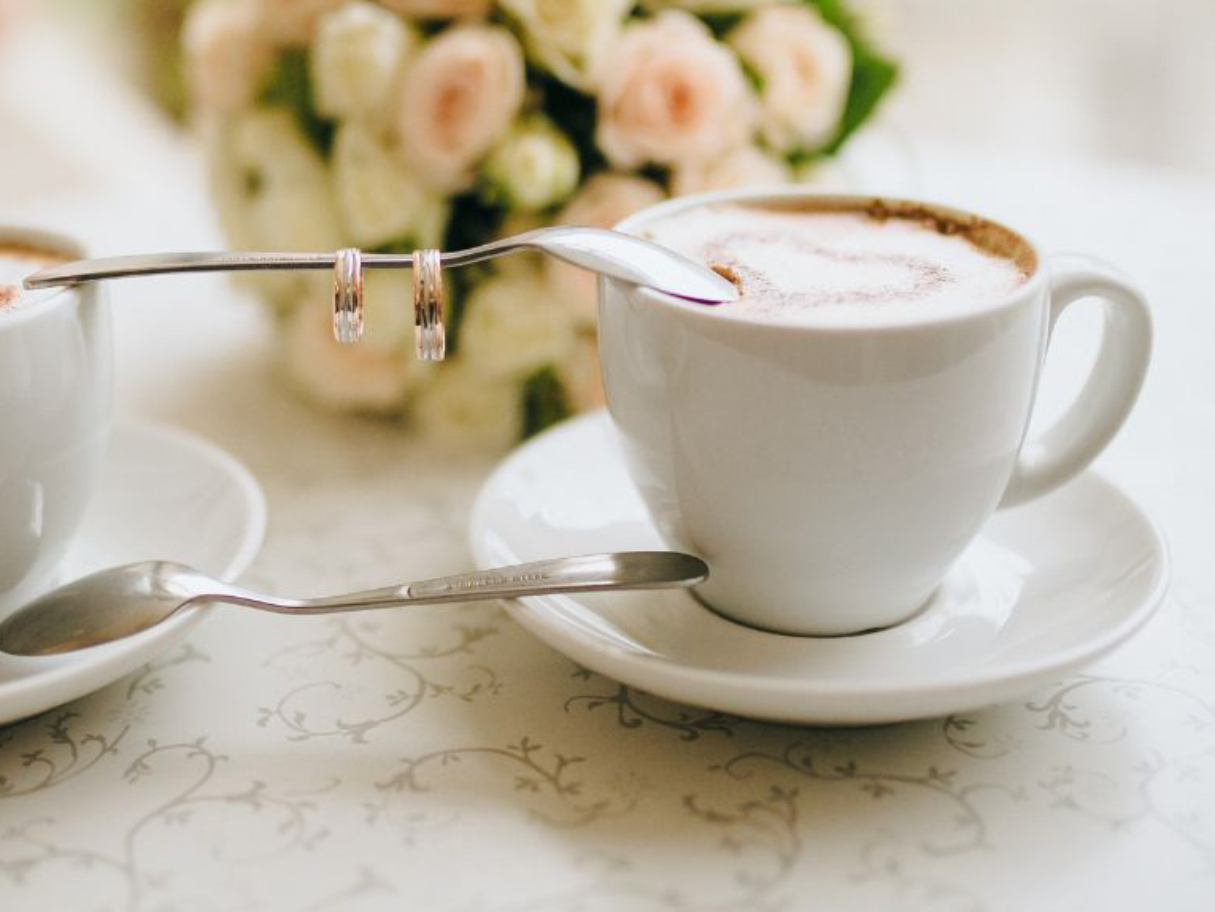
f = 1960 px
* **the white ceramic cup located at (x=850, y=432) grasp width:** 9.3 cm
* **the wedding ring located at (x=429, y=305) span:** 2.1 cm
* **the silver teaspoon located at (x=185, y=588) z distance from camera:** 37.7 cm
